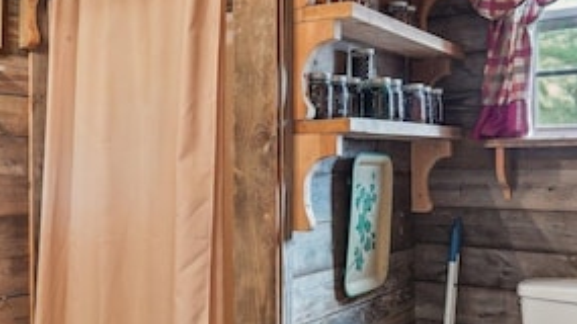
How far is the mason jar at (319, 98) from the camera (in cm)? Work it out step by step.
Opposite edges: (320, 72), (320, 119)
Actual size ≈ 12.8 cm
Size in the image = 119 - 72 = 47 px
Focal length ≈ 650 px
Depth = focal length × actual size / size in the image = 650 × 12.8 / 47 = 177.0 cm
